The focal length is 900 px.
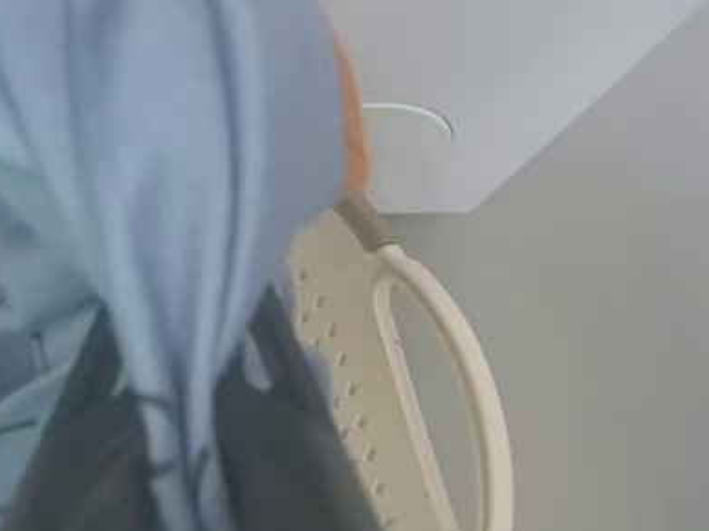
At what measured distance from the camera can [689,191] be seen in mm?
613

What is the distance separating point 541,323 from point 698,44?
0.293 metres

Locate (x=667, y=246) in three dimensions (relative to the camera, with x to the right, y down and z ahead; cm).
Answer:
(18.8, -1.2, 58.4)

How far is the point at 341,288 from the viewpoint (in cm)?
34.9

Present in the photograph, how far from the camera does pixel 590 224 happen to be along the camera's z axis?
22.42 inches

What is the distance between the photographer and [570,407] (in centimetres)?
50.8

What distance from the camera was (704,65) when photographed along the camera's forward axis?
679 millimetres

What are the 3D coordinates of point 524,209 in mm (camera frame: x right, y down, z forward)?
(99, -33, 553)

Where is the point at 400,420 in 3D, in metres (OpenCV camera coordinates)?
(0.015, 0.055, 0.333)

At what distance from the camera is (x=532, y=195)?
0.560 m

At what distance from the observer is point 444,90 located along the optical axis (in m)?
0.372

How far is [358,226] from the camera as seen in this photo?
0.336 metres

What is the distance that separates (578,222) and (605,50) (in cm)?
20.6

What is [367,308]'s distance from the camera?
0.341 m

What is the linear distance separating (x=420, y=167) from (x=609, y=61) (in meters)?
0.099
